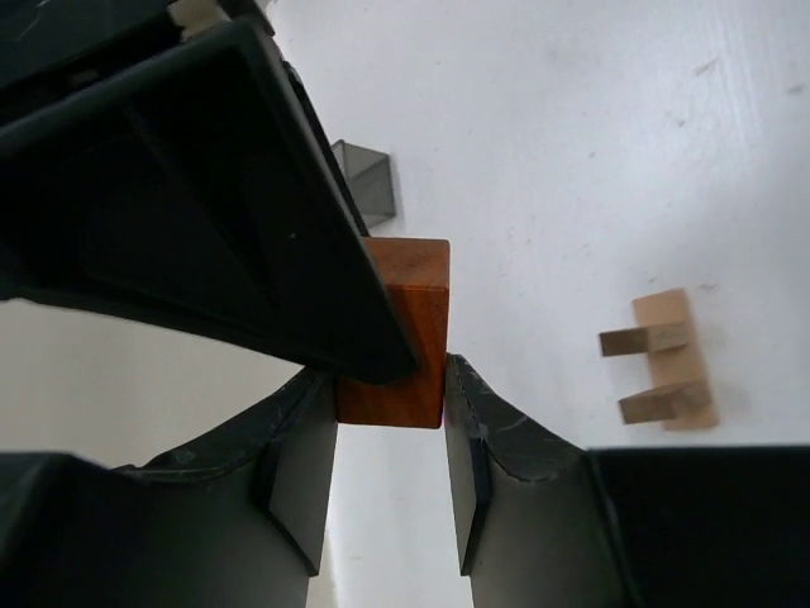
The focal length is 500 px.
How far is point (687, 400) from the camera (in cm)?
28.2
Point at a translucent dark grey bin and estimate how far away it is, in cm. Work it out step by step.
Pixel: (363, 167)
Edge pixels: (357, 146), (389, 218)
Span in the image = sqrt((389 - 357)^2 + (218 - 146)^2) = 79 px
Real span: about 8.0 cm
Distance from the camera = focal length * real span / span in the image = 500 * 8.0 / 79 = 50.6 cm
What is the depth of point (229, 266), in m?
0.100
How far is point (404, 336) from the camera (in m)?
0.114
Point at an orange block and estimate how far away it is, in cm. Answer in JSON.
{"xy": [411, 265], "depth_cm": 13.1}
